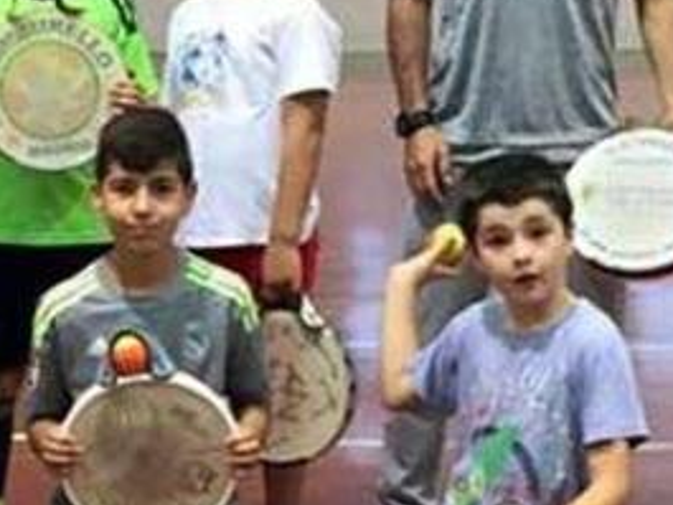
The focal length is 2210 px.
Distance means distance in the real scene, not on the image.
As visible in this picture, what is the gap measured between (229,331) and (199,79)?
79 centimetres

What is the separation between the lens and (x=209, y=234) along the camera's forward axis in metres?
5.23

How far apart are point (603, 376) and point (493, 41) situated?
38.8 inches

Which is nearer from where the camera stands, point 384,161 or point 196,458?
point 196,458

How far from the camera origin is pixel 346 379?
17.1 ft

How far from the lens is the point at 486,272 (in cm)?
491

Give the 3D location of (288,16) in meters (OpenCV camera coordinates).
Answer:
(-0.11, -0.55, 5.15)

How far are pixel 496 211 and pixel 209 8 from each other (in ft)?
3.45

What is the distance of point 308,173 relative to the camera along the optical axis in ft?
16.9

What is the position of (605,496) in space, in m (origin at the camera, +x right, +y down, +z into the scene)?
(0.52, 0.48, 4.43)

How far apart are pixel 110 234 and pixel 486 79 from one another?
3.07 ft

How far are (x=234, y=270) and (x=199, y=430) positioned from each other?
928 millimetres

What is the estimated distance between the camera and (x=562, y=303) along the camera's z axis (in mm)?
4650

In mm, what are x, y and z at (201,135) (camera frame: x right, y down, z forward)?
(-316, -275, 5212)

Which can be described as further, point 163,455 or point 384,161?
point 384,161

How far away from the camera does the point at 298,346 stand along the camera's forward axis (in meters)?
5.14

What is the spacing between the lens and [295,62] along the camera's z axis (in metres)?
5.16

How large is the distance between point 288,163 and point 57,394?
34.0 inches

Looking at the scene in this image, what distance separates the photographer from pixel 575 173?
16.5 feet

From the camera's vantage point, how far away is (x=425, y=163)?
5175 mm
